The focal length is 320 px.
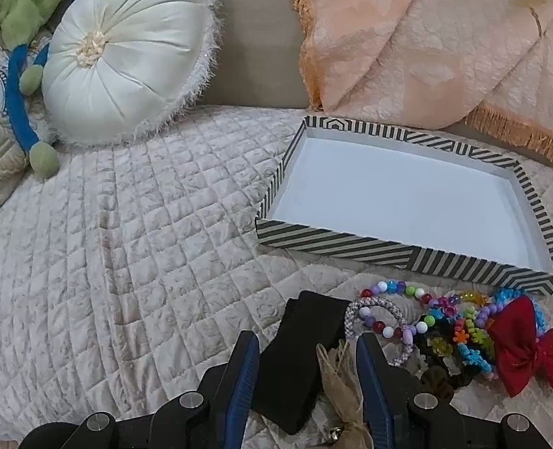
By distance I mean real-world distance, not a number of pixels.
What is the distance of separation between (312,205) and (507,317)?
0.754 ft

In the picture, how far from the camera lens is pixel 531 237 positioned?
0.995 ft

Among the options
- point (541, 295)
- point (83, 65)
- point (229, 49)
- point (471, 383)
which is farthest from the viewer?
point (229, 49)

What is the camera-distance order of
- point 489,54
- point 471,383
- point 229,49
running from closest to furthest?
point 471,383, point 489,54, point 229,49

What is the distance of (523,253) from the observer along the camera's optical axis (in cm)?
28.7

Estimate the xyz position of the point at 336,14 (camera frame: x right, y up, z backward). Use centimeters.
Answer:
(8.4, 33.4, -41.5)

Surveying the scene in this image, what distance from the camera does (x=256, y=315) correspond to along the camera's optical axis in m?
0.258

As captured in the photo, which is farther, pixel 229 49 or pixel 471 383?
pixel 229 49

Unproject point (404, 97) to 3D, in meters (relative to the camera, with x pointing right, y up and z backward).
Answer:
(0.203, 0.217, -0.469)

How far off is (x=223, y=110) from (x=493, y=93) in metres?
0.479

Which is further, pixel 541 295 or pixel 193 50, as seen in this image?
pixel 193 50

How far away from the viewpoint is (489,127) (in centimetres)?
43.7

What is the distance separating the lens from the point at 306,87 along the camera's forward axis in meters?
0.503

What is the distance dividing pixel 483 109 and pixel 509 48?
122mm

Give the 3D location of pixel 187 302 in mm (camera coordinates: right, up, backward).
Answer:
(-80, -67, -270)

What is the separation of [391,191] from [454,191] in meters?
0.090

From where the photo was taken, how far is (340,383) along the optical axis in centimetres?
17.5

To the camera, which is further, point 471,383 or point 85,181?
point 85,181

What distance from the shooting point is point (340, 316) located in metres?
0.216

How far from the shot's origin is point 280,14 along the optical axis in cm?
48.6

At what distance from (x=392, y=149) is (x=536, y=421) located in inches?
15.16

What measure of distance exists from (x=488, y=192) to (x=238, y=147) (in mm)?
360

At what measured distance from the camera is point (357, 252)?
28.1 centimetres
